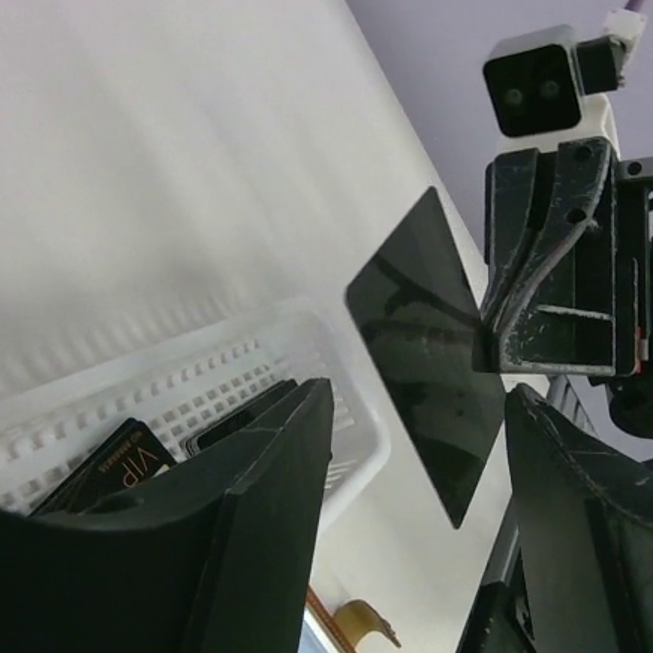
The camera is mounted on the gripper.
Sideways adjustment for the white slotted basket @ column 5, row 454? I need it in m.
left by 0.149 m
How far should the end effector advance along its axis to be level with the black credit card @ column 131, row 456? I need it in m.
approx. 0.032 m
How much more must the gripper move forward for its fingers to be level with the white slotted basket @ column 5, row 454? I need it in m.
approx. 0.016 m
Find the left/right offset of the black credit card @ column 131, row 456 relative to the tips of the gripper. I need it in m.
left by 0.119 m
